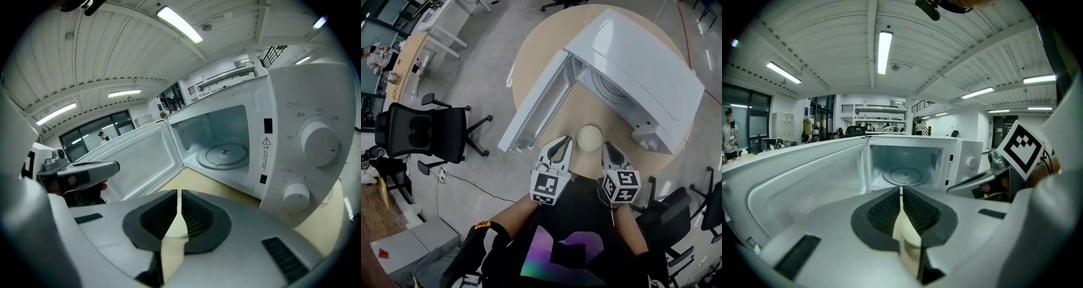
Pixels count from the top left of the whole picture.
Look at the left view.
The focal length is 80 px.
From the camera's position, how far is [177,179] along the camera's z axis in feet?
1.191

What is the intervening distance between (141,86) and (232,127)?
3.790 m

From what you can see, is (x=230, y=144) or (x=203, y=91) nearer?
(x=230, y=144)

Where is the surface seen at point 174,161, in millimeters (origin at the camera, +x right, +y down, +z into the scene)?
(-19, 65, 387)

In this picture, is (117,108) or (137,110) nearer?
(117,108)

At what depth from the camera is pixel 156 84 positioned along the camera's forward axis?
124.38 inches

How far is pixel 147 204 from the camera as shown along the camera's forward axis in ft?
0.217

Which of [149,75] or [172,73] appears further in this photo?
[172,73]

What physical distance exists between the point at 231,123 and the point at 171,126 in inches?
11.95

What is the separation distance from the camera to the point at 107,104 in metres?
2.890

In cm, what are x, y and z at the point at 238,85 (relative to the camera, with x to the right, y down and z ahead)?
(8.7, -9.1, 9.3)

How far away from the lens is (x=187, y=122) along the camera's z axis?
1.306 ft

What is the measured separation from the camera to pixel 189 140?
1.395 ft

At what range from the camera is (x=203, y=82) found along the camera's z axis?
228.5 cm

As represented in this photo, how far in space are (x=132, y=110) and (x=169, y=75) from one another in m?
2.581

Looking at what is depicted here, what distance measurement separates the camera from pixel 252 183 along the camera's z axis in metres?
0.142

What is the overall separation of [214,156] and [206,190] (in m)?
0.141
